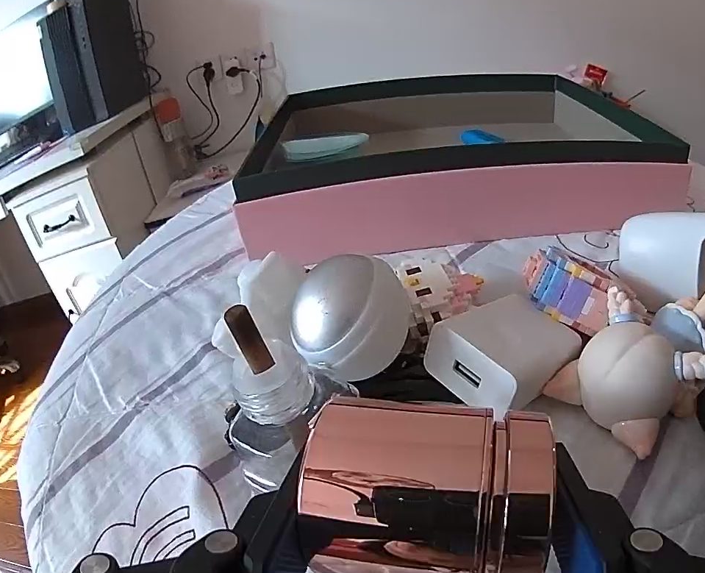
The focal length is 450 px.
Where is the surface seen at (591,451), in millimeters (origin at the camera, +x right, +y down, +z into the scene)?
(82, 57, 134)

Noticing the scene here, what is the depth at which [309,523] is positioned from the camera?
8.4 cm

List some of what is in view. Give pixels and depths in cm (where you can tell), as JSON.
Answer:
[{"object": "silver dome", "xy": [352, 316], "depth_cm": 14.7}, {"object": "white charger", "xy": [495, 353], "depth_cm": 14.6}, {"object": "pink box", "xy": [462, 206], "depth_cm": 24.7}, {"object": "copper canister", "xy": [429, 500], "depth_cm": 7.8}, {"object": "glass bottle", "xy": [275, 390]}]

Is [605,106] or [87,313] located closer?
[87,313]

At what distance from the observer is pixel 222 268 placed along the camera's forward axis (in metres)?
0.275

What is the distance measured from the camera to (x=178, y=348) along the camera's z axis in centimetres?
21.7

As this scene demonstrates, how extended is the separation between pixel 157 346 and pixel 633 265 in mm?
241

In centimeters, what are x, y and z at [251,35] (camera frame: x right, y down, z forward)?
(-33.9, -77.7, 123.3)

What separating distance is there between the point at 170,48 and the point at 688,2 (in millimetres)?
1766

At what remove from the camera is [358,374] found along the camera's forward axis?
0.152 metres

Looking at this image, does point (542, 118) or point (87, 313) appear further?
point (542, 118)

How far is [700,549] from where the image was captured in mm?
92

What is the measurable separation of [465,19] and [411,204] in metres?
1.274

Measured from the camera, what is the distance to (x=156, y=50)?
4.045 feet

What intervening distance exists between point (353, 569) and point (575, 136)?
43.3cm

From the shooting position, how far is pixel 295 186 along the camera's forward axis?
0.795 ft

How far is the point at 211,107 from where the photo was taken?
52.58 inches

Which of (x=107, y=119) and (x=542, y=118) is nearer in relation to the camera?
(x=542, y=118)
